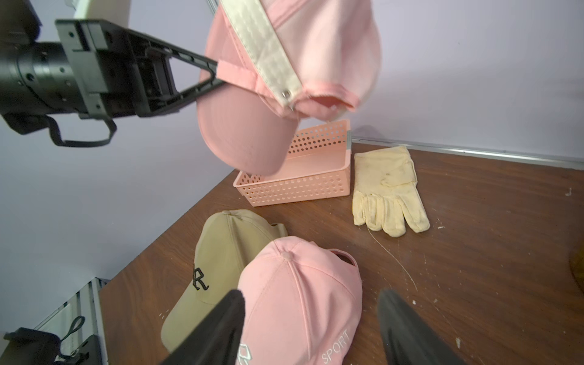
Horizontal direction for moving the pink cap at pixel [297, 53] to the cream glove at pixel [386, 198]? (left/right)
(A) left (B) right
(B)

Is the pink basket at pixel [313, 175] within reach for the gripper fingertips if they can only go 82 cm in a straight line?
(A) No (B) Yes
(B)

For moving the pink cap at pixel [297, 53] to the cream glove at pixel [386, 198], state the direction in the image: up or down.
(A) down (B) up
(A)

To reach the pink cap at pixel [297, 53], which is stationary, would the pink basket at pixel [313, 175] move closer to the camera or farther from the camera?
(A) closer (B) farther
(A)

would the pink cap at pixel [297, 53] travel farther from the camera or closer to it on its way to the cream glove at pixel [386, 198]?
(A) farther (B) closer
(A)

